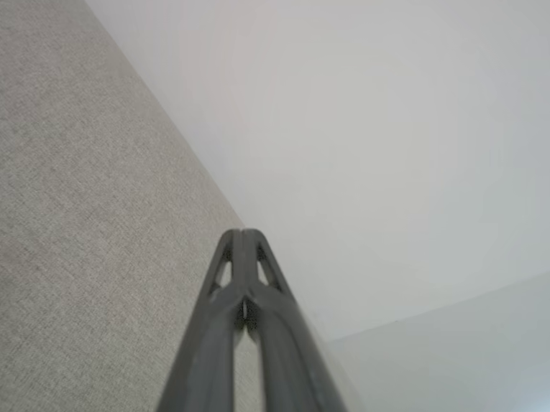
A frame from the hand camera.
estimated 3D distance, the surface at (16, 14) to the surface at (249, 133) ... 395 mm.
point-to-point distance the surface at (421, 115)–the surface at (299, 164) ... 215 mm.
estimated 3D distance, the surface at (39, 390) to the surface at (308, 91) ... 531 mm.
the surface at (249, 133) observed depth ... 609 mm.
